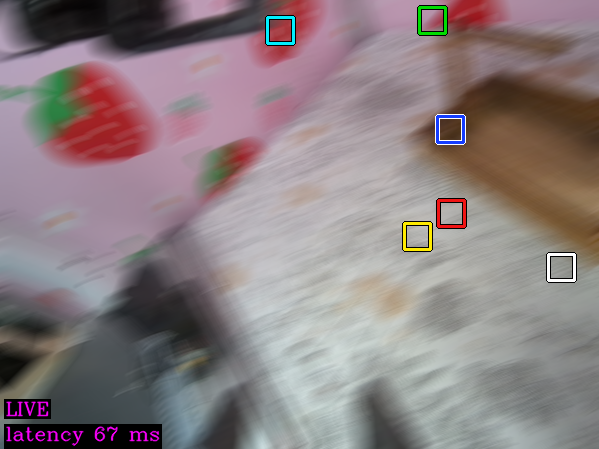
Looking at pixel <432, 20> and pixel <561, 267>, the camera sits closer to pixel <561, 267>.
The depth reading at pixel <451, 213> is 0.40 m.
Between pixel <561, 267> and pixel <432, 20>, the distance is 0.62 m.
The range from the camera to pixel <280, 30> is 0.73 m.
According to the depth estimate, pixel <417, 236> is 0.41 m from the camera.
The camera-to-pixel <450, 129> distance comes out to 0.48 m.
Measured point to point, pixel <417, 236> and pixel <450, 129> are 0.19 m apart.
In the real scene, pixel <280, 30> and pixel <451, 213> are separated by 0.60 m, point to point.
